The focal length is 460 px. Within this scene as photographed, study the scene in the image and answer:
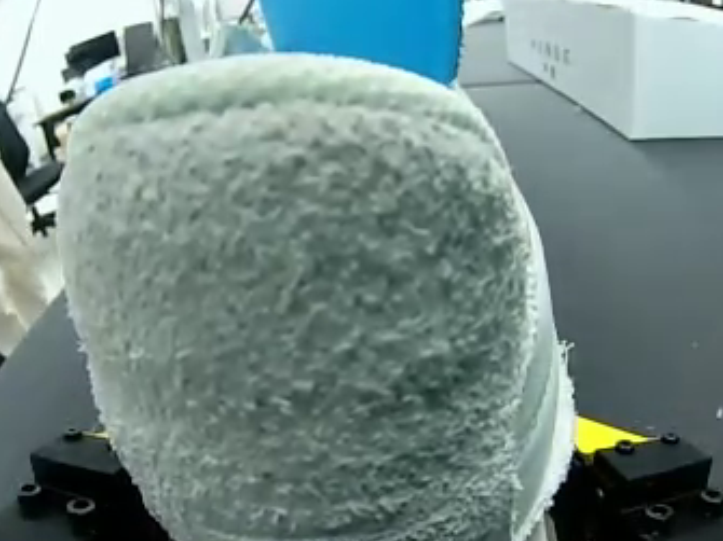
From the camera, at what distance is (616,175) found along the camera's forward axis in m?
0.25

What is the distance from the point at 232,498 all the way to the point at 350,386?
0.02 meters

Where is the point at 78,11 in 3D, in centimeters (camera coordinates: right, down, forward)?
(-286.3, -254.9, 338.7)

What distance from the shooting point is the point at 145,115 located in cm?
4.3

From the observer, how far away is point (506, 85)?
47.9cm

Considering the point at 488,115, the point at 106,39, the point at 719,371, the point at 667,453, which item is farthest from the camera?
the point at 106,39

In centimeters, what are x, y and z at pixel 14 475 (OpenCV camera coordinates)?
(-14.1, 8.4, 13.2)

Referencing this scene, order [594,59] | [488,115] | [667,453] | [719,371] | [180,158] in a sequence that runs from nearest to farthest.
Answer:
[180,158]
[667,453]
[719,371]
[594,59]
[488,115]

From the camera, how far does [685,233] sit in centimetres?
19.1

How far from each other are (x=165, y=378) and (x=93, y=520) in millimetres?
36

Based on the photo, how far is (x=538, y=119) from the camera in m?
0.36

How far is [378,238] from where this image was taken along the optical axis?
0.145ft

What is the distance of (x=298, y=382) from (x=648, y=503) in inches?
2.52

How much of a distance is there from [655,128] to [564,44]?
15.1 centimetres

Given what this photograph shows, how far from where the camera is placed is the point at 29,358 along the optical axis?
0.20m

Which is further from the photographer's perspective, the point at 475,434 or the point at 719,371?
the point at 719,371

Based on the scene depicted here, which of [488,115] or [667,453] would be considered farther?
[488,115]

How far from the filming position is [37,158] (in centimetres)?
264.1

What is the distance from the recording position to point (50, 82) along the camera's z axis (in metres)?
3.56

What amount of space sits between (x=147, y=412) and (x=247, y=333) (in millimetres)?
20

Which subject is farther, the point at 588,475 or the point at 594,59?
the point at 594,59

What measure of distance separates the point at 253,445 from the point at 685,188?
284 millimetres

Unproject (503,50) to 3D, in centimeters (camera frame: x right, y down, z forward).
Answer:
(23.7, -36.8, 67.7)
